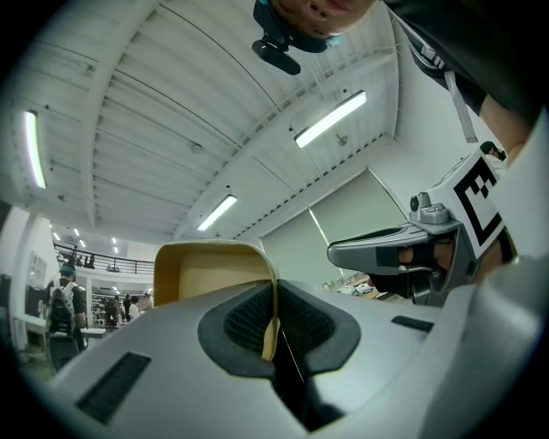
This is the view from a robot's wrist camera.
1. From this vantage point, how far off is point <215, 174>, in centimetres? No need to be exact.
236 centimetres
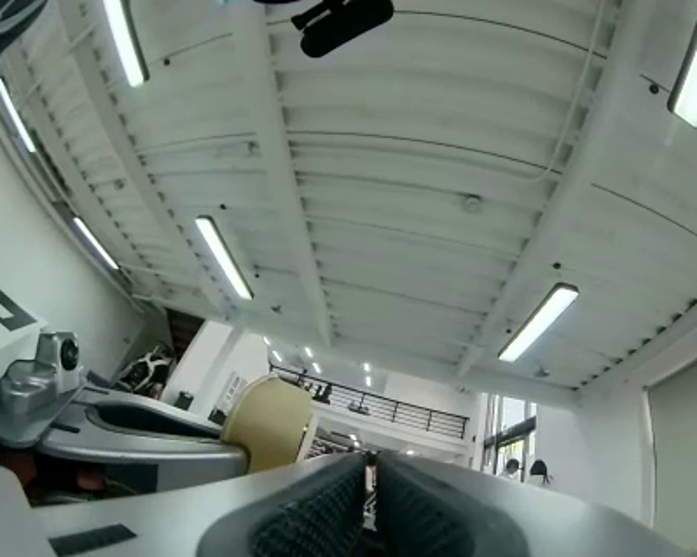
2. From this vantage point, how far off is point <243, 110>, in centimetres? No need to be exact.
211 centimetres
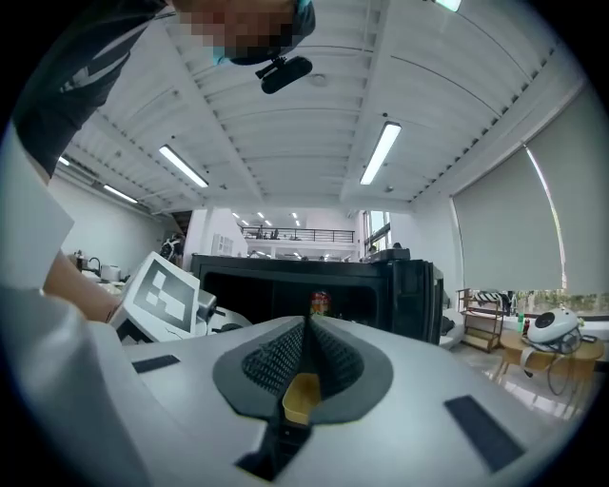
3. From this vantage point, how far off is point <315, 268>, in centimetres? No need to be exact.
22 centimetres
